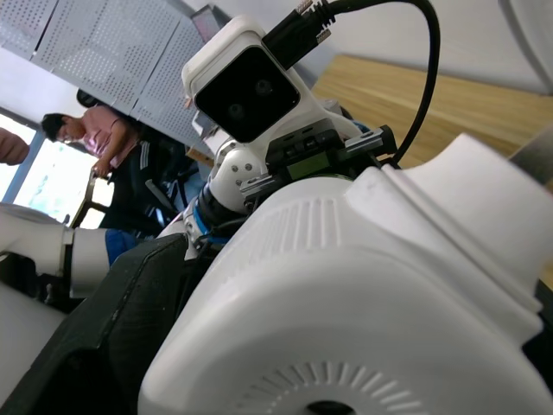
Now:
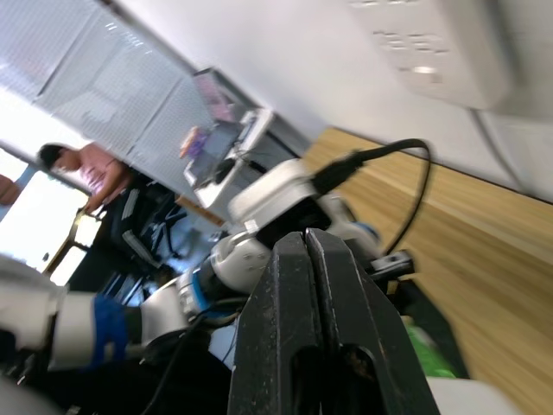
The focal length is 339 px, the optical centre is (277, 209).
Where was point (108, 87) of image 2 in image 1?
[105, 38]
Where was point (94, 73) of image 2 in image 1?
[88, 22]
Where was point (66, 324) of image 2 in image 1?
[81, 253]
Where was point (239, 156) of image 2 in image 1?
hidden
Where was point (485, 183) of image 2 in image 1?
[508, 90]
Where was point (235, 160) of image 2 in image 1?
hidden
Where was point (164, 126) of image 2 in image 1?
[167, 76]
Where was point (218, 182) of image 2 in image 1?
hidden
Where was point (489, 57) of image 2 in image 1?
out of view
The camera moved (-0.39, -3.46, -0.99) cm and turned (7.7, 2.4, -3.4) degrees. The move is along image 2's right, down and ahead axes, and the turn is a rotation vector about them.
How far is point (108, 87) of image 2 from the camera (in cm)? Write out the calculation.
In image 1: (105, 38)
Lens distortion: small
Corrected for the turn = (105, 38) rotated by (-7.7, -2.4, 3.4) degrees = (106, 79)
Shift in y = 79 - 87 = -8 px, too small to triangulate
Depth ~ 128.7 cm
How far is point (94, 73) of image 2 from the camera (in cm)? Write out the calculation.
In image 1: (88, 22)
Lens distortion: small
Corrected for the turn = (88, 22) rotated by (-7.7, -2.4, 3.4) degrees = (92, 64)
Shift in y = 64 - 73 = -9 px, too small to triangulate
Depth ~ 125.2 cm
